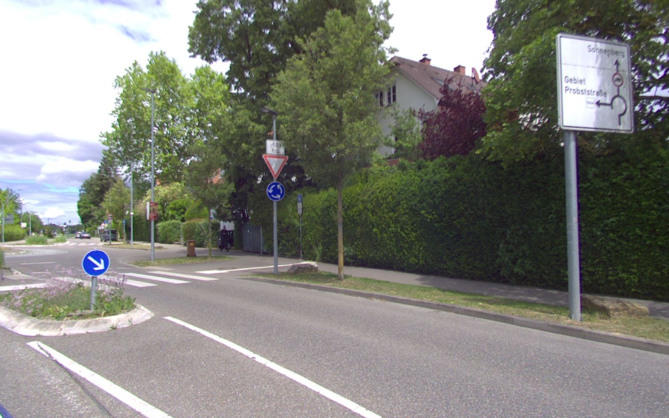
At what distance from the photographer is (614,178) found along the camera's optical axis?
925 cm

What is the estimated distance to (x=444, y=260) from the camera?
41.5 ft

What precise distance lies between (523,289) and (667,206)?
3.31 m

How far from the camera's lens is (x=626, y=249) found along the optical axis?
8974 millimetres

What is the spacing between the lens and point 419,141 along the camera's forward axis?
619 inches

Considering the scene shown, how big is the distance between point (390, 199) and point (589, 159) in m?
6.12

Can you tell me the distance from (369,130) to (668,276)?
695 centimetres

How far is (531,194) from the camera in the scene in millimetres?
10549

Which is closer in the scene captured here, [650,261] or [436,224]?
[650,261]

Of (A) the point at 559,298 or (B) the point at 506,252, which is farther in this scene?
(B) the point at 506,252

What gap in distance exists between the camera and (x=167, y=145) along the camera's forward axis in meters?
50.7

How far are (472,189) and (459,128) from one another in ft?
13.3

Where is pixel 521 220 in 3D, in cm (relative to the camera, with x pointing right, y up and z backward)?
(485, -29, -1060)

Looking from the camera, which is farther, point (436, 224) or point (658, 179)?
point (436, 224)

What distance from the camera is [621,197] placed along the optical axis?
357 inches

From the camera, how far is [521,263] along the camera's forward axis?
1060cm

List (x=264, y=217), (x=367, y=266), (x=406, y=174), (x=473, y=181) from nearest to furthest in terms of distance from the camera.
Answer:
(x=473, y=181) → (x=406, y=174) → (x=367, y=266) → (x=264, y=217)

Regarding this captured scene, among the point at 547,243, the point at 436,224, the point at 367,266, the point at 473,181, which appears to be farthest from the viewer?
the point at 367,266

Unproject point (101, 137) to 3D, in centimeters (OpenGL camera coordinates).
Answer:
(-2981, 896, -4921)

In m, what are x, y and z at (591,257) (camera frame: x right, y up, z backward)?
(5.91, -1.08, -9.49)

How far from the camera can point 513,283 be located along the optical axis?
35.5ft

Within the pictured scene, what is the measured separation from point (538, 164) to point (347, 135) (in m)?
5.21

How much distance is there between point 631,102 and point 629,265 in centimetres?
385
